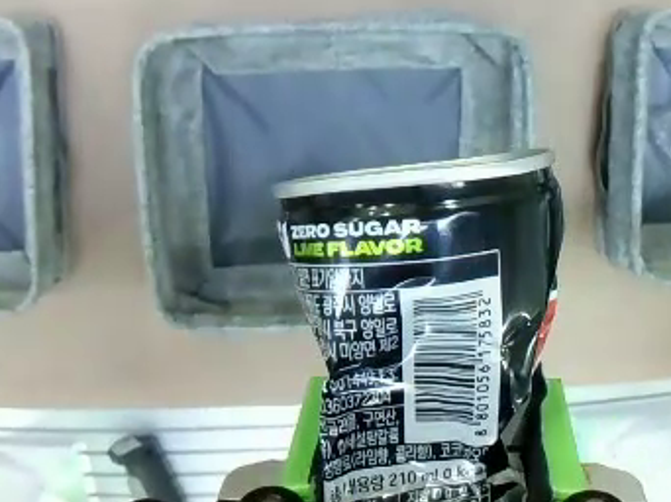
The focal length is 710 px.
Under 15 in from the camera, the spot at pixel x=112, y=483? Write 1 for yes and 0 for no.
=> 0
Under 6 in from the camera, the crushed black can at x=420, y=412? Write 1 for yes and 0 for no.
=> 1
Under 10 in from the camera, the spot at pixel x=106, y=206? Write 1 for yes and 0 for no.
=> 0
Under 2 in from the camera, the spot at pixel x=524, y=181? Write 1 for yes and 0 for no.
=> 0
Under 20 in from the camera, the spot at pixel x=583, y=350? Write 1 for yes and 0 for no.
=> 0
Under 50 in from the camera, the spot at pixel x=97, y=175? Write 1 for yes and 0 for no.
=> 1
